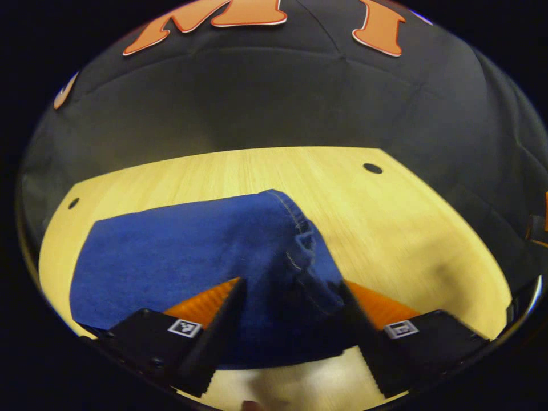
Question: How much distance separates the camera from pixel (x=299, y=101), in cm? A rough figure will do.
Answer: 34 centimeters

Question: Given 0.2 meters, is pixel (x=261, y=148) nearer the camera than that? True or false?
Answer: False

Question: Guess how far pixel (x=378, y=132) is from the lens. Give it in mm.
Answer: 432 millimeters

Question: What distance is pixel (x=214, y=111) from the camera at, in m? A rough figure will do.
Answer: 0.32 meters

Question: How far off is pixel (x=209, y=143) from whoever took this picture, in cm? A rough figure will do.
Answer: 38 centimeters

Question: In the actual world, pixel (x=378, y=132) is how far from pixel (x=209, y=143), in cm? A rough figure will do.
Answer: 46 centimeters

